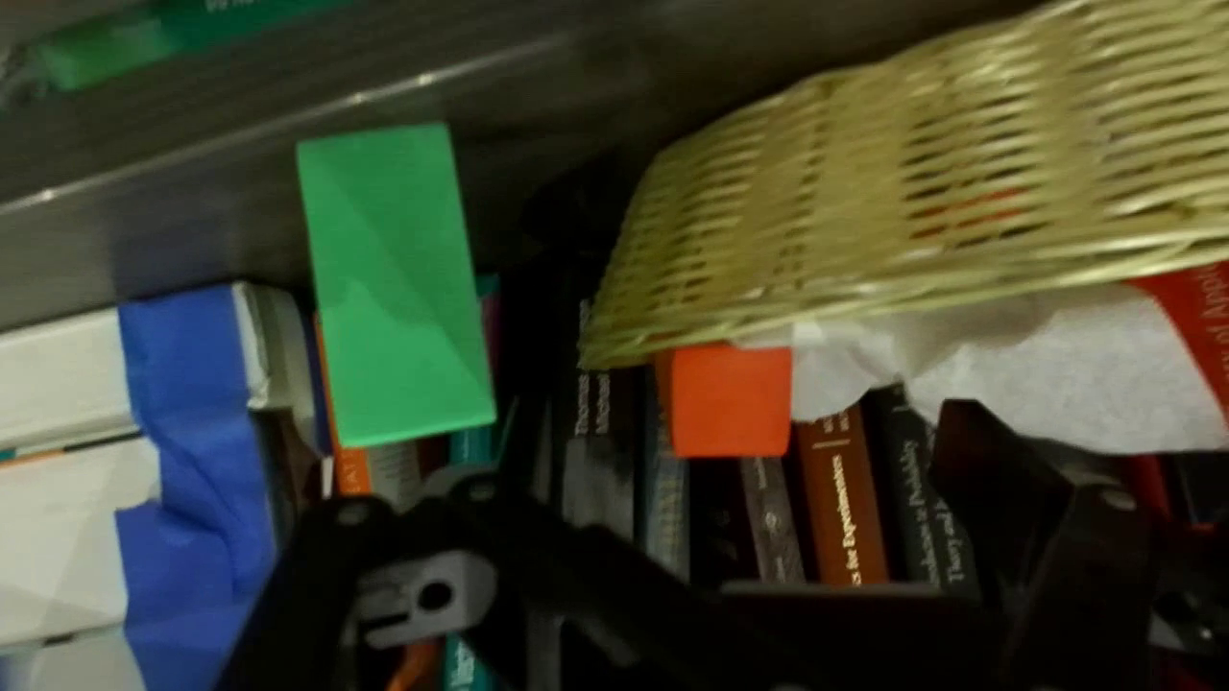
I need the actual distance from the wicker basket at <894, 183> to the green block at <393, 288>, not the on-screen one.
11.9 centimetres
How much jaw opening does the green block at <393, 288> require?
3.7 centimetres
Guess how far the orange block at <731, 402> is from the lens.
21.1 centimetres
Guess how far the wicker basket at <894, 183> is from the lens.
16.1 centimetres
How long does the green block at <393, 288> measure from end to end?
7.5 centimetres
